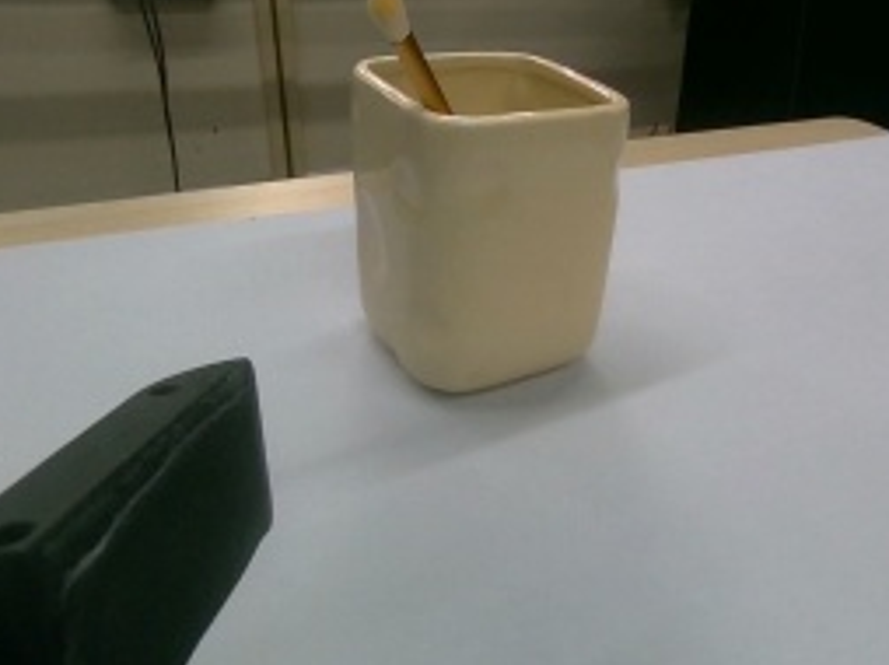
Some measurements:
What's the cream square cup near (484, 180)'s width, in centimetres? To fit around the cream square cup near (484, 180), the fingers should spread 9.7cm.
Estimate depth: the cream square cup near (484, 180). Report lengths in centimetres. In this image, the depth of the cream square cup near (484, 180) is roughly 24.3cm.
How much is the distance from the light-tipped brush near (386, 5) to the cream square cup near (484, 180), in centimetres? Between the light-tipped brush near (386, 5) and the cream square cup near (484, 180), the distance is 5.8cm.
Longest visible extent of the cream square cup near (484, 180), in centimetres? At full length, the cream square cup near (484, 180) measures close to 13.5cm.
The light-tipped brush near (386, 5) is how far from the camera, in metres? Relative to the camera, the light-tipped brush near (386, 5) sits at a depth of 0.216m.
